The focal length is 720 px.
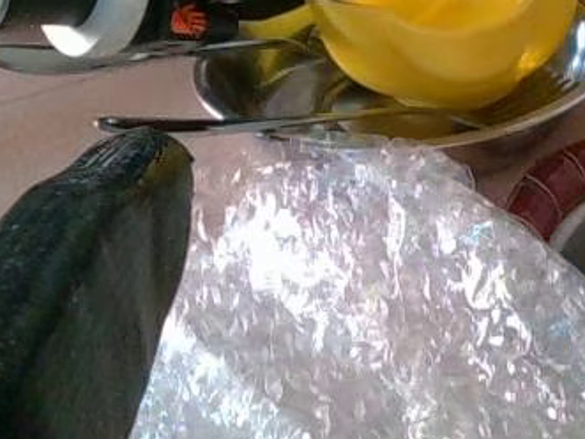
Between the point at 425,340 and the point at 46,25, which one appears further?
the point at 46,25

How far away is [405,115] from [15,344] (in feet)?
0.663

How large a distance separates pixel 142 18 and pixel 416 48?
0.277ft

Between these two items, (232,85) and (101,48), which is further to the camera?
(232,85)

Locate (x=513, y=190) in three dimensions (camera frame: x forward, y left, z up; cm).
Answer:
(23.4, -7.5, 1.0)

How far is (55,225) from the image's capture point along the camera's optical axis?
0.074 metres

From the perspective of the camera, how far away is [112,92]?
345 millimetres

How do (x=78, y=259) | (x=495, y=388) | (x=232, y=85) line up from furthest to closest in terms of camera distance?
(x=232, y=85)
(x=495, y=388)
(x=78, y=259)

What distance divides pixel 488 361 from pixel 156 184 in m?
0.081

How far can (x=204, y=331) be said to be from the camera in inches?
6.65

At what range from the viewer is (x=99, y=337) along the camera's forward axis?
0.074 metres

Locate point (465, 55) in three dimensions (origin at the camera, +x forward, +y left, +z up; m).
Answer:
(0.222, -0.056, 0.053)

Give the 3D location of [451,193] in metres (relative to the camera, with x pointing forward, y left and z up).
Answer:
(0.179, -0.041, 0.006)

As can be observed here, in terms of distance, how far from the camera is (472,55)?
223 millimetres

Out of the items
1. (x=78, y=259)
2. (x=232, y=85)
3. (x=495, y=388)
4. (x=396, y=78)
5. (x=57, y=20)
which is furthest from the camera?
(x=232, y=85)

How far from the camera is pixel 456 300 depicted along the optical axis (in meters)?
0.153

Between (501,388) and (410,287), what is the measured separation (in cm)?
3.3

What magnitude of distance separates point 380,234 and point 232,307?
3.9 cm

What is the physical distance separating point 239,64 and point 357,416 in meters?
0.182

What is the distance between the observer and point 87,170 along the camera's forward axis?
0.084 metres

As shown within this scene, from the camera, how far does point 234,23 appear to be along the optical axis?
22.3 cm

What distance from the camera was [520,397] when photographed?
0.131m

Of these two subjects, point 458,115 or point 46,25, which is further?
point 458,115
